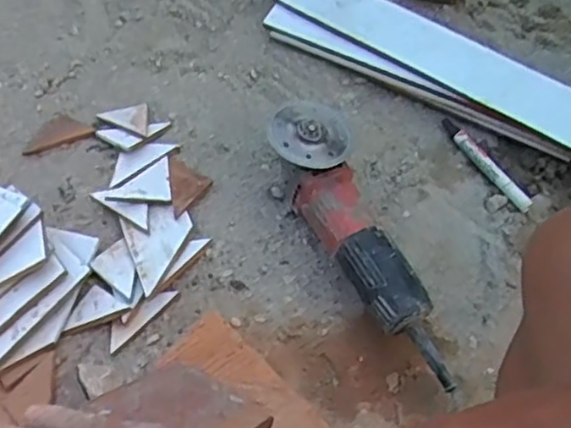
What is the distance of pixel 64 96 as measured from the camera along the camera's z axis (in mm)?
883

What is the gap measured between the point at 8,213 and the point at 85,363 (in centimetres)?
17.9

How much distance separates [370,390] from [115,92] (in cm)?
49.6

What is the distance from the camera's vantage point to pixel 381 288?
66.4 centimetres

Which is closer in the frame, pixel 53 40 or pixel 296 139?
pixel 296 139

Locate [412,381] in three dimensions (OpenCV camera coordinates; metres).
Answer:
(0.130, 0.172, 0.689)

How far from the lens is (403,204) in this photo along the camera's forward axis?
0.78 m

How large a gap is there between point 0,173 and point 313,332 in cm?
44.3

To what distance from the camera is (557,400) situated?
259mm

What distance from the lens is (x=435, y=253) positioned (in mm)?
747

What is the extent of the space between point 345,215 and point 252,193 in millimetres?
142

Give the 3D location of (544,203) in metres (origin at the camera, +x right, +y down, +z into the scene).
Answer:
(0.295, -0.012, 0.762)

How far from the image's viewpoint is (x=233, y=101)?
0.86m

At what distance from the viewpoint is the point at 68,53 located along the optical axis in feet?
2.98

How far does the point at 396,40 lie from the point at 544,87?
19.8 centimetres

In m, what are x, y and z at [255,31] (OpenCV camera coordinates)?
(-0.041, -0.244, 0.901)

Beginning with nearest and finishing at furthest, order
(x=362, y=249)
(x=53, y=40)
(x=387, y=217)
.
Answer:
(x=362, y=249)
(x=387, y=217)
(x=53, y=40)

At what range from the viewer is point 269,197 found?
31.13 inches

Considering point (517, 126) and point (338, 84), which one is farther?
point (338, 84)

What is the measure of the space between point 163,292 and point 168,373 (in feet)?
1.17

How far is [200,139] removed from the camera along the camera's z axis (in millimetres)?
832

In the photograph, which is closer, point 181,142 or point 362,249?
point 362,249

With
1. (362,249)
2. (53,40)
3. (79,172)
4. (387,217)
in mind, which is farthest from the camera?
(53,40)
